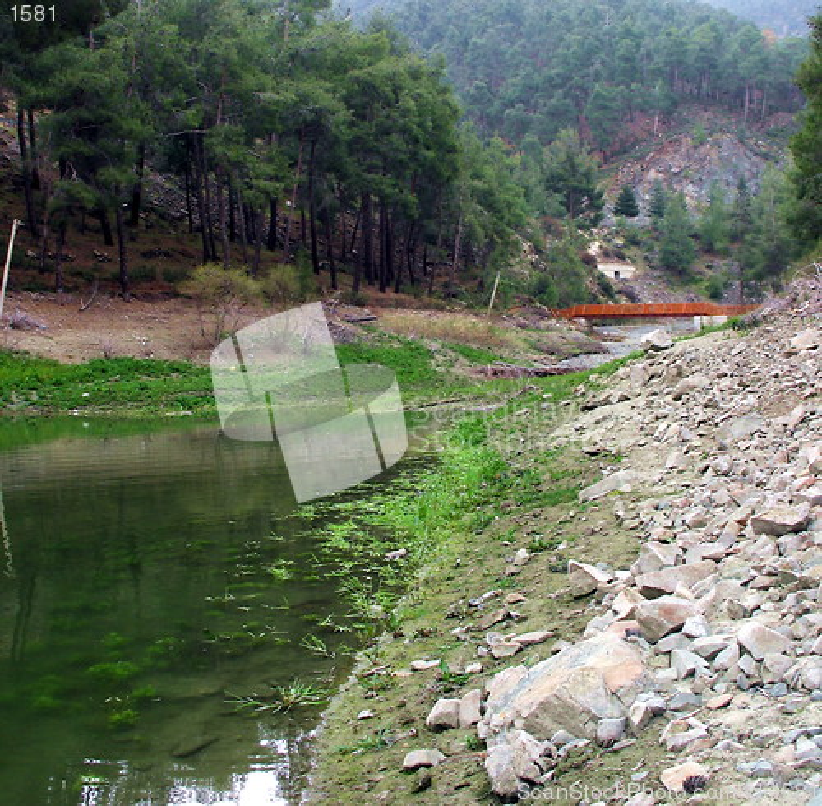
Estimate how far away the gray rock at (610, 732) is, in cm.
411.3
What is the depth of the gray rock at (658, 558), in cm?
638.7
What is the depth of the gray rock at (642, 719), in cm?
414.1
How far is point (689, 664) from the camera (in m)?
4.465
